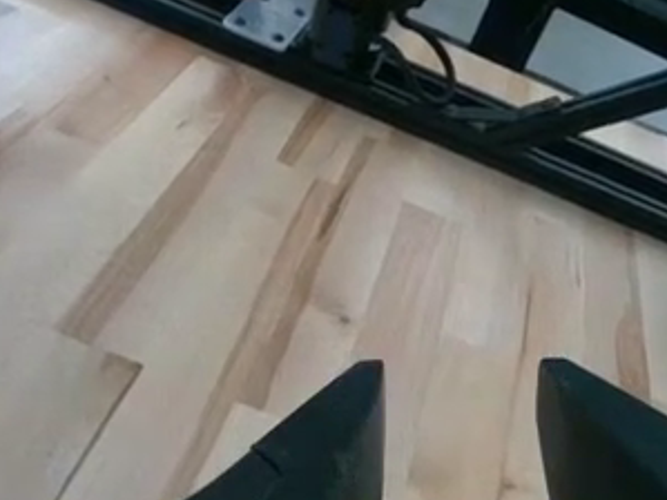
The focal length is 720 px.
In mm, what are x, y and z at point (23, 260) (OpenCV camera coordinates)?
(-147, 5, 359)

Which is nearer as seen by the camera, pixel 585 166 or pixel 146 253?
pixel 146 253

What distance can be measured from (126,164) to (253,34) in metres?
0.165

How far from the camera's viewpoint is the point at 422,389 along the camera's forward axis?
1.212 feet

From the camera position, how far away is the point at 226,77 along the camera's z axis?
1.729 feet

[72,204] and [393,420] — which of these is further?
[72,204]

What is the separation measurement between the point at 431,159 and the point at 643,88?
15.5cm

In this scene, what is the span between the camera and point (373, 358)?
37.6 centimetres

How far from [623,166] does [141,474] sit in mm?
441

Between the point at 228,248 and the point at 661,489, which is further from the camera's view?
the point at 228,248

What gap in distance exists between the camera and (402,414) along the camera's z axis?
35.4cm

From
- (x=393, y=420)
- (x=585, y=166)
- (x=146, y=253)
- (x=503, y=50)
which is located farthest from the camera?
(x=503, y=50)

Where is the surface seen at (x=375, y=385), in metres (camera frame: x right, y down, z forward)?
(0.006, 0.018, 0.094)

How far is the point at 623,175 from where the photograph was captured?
568mm

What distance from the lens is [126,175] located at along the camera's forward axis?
1.388 ft

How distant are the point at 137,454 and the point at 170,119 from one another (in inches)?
9.46

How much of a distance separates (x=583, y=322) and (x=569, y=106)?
162 mm

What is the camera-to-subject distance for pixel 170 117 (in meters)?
0.476

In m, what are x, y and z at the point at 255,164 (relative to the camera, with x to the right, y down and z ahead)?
(-0.048, -0.054, 0.464)

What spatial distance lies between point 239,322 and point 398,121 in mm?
239

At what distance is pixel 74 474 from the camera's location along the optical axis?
0.952 feet

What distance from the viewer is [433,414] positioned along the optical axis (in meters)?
0.359

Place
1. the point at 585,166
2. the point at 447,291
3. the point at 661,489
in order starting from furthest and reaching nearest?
1. the point at 585,166
2. the point at 447,291
3. the point at 661,489
